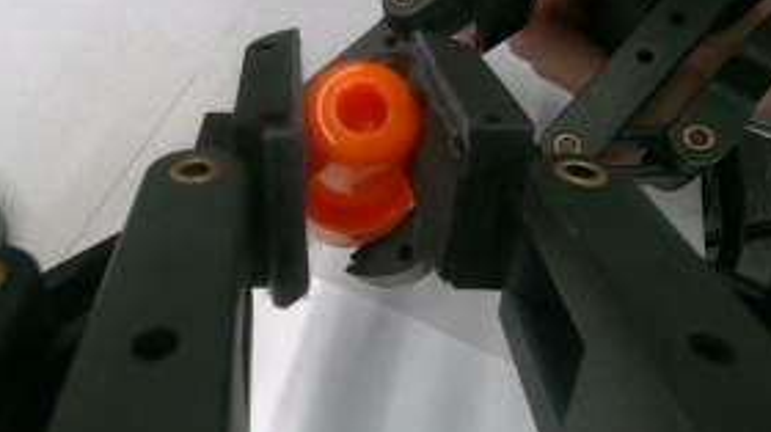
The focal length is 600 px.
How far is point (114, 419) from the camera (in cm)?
4.5
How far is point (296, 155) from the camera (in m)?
0.081
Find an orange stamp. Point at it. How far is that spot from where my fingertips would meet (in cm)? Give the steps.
Where the fingertips would meet: pixel (340, 114), depth ~ 10.8 cm
Orange stamp: pixel (359, 152), depth ~ 9.9 cm
Forward = object depth - fingertip depth = 9.9 - 10.8 = -0.9 cm
Right of the fingertips ~ 0.3 cm
Down from the fingertips ~ 0.7 cm
Distance = sqrt(forward**2 + right**2 + down**2) = sqrt((-0.9)**2 + 0.3**2 + 0.7**2) = 1.2 cm
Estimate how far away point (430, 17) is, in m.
0.133
